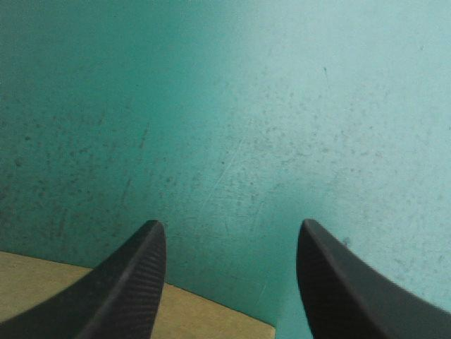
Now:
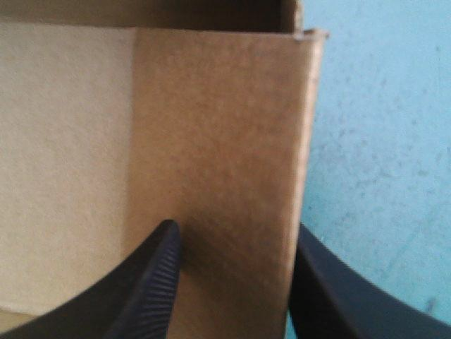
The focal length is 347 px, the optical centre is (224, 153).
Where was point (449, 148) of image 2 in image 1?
[341, 131]
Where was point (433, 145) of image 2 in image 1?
[330, 131]
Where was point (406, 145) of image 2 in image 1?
[312, 133]
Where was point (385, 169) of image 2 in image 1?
[299, 151]
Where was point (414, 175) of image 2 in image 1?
[320, 153]
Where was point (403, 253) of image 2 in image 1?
[320, 210]
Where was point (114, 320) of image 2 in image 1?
on the gripper
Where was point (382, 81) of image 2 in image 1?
[289, 92]
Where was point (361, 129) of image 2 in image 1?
[280, 126]
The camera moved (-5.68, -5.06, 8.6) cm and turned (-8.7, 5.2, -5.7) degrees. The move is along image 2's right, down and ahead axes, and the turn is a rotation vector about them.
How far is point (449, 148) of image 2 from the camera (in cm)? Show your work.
Same point in image 1: (341, 131)
Lens distortion: small
Corrected for the turn = (341, 131) rotated by (8.7, -5.2, 5.7) degrees = (313, 89)
Parallax in x = 313 − 449 = -136 px
Pixels from centre = 313 − 224 = 89 px
Depth = (focal length × move right − pixels from centre × move ahead) / parallax = (347 × (-5.68) − 89 × 8.6) / (-136) = (-1970.96 − 765.4) / (-136) = -2736.36 / (-136) = 20.1 cm
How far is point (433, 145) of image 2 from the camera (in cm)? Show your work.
Same point in image 1: (330, 131)
Lens distortion: small
Corrected for the turn = (330, 131) rotated by (8.7, -5.2, 5.7) degrees = (302, 88)
Parallax in x = 302 − 433 = -131 px
Pixels from centre = 302 − 224 = 78 px
Depth = (focal length × move right − pixels from centre × move ahead) / parallax = (347 × (-5.68) − 78 × 8.6) / (-131) = (-1970.96 − 670.8) / (-131) = -2641.76 / (-131) = 20.2 cm
